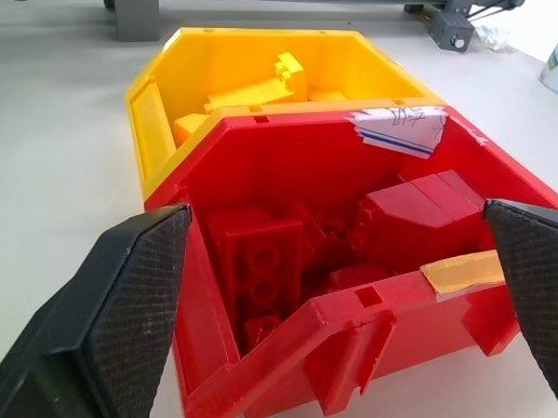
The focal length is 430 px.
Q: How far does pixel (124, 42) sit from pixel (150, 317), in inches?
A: 16.5 inches
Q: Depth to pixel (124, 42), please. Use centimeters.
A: 42.8 centimeters
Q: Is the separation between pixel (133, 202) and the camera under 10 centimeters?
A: no
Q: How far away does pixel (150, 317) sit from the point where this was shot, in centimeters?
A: 7.7 centimeters
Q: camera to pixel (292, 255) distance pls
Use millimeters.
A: 180 millimeters
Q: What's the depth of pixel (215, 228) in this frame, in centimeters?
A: 19.5 centimeters
